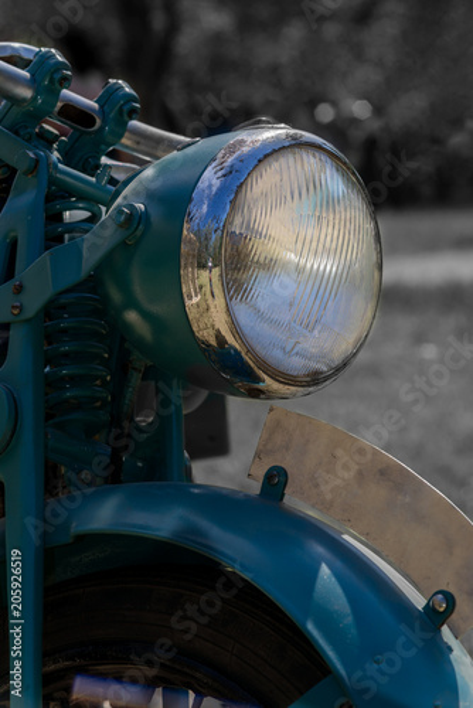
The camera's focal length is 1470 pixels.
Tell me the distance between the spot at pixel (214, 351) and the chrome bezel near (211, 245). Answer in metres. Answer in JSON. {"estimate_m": 0.078}
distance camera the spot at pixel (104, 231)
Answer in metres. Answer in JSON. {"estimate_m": 1.083}
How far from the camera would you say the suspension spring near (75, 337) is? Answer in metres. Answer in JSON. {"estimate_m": 1.189}
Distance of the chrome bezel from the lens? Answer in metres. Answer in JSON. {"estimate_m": 1.032}
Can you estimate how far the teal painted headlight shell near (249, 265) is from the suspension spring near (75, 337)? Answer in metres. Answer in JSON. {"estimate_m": 0.203}
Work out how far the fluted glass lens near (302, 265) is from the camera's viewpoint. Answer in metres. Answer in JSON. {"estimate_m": 1.071}
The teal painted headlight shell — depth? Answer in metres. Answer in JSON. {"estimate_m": 1.050}
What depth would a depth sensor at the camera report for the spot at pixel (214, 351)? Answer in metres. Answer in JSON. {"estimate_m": 1.055}
